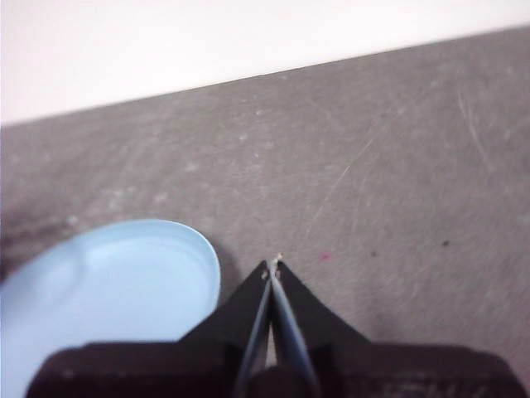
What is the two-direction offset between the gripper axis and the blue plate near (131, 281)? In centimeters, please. 11.9 to the left; 10.9 down
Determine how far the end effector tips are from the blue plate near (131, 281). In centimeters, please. 22.4
